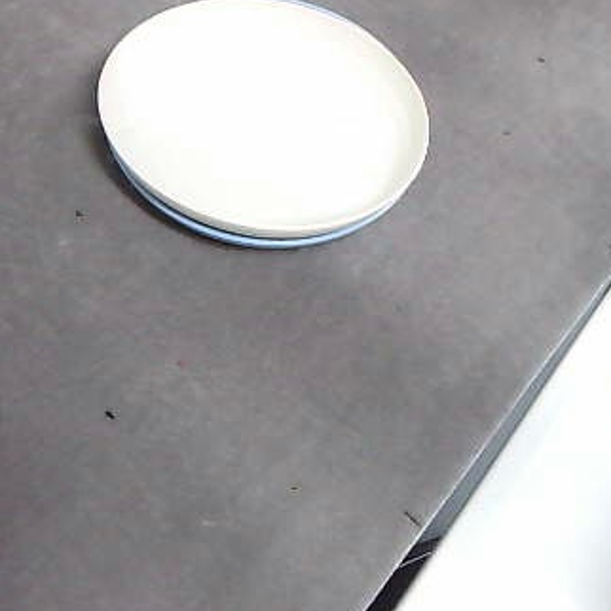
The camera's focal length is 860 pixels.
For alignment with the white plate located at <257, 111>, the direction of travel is left.
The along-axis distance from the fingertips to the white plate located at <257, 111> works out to 42.8 centimetres.
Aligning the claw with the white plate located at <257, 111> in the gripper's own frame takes 3.9 centimetres left and 8.1 centimetres down.
